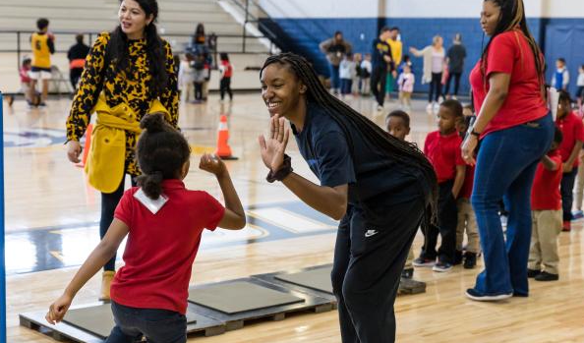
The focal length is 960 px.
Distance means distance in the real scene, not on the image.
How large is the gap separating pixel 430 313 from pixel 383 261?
6.02ft

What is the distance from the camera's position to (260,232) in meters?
7.37

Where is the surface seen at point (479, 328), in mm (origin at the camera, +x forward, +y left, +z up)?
(5006, -978, -821)

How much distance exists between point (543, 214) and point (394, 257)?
3.01 metres

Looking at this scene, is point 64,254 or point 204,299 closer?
point 204,299

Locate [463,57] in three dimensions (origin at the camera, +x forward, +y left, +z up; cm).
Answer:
(2268, -405, 270)

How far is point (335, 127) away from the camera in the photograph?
330 centimetres

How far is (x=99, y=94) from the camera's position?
5.17 metres

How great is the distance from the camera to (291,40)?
29.1 meters

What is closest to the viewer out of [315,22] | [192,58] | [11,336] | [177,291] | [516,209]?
[177,291]

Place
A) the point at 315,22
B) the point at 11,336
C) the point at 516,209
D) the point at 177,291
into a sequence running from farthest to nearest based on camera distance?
the point at 315,22 > the point at 516,209 > the point at 11,336 > the point at 177,291

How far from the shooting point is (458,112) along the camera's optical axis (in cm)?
633

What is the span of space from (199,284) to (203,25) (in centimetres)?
2000

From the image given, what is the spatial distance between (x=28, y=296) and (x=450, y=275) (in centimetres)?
264

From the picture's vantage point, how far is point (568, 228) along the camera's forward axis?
25.6 ft

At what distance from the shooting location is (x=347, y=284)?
3.59m

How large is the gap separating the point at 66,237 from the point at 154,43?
7.78 ft

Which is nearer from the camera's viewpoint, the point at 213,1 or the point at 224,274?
the point at 224,274

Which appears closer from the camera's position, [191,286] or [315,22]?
[191,286]

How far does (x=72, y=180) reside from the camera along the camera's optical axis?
9.76 metres

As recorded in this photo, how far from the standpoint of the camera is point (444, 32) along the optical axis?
83.8ft

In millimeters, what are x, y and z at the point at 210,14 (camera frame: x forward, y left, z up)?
(28221, 2388, 4630)

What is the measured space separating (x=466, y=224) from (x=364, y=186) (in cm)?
322
